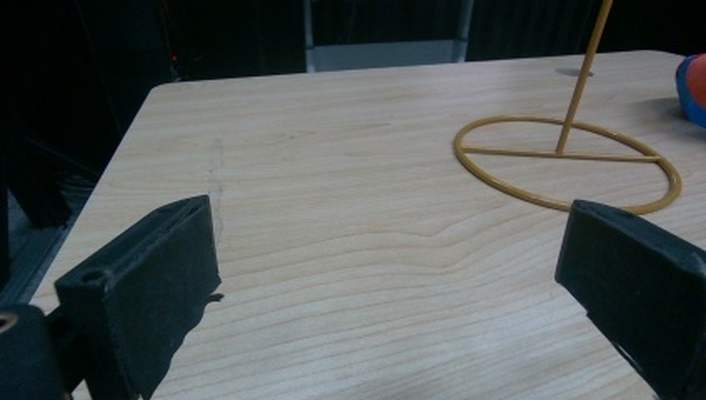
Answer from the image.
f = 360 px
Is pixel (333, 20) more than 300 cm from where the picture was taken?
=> no
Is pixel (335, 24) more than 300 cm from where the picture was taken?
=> no
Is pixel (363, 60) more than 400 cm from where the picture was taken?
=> no
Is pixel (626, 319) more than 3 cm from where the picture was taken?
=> yes
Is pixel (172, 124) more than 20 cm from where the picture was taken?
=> yes
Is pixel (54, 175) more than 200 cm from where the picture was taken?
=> no
